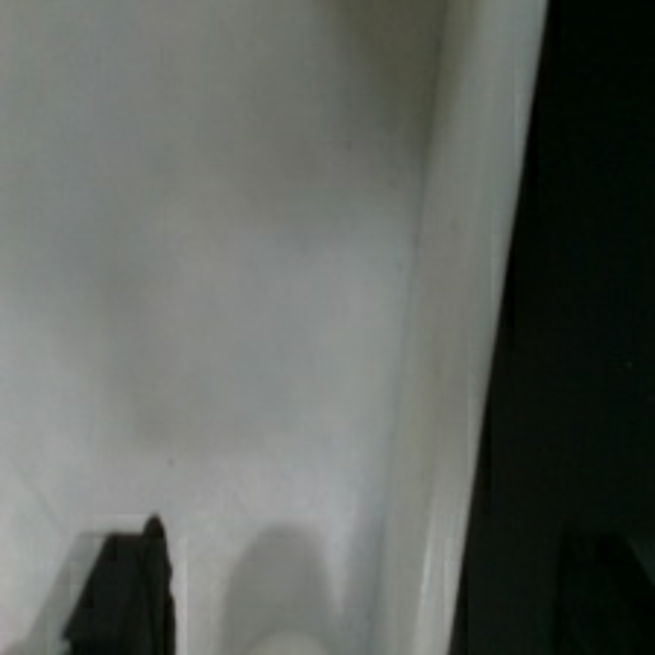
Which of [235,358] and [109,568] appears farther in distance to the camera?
[235,358]

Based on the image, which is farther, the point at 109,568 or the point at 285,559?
the point at 285,559

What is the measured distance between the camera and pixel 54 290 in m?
0.091

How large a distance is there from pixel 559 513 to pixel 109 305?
0.098m

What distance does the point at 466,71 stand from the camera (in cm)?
8.5

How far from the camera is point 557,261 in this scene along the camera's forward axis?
0.091 meters

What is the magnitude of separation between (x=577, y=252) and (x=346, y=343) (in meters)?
0.047

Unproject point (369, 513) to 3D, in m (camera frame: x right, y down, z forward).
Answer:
(0.009, 0.025, 0.107)

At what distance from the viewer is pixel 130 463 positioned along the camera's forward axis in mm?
99

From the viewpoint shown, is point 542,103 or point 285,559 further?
point 285,559

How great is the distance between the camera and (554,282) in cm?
9.1

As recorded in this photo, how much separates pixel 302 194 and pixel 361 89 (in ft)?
0.053

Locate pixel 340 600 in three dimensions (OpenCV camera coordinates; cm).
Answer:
(0.2, 3.8, 11.1)

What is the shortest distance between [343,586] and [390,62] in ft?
0.221

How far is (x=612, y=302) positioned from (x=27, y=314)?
0.392ft

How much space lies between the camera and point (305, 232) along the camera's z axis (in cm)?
9.4

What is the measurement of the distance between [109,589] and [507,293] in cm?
7.5

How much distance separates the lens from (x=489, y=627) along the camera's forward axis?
0.106 metres

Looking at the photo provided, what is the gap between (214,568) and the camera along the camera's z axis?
4.16 inches

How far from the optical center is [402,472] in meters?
0.102

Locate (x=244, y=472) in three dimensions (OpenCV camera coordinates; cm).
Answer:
(-1.9, 1.9, 10.2)
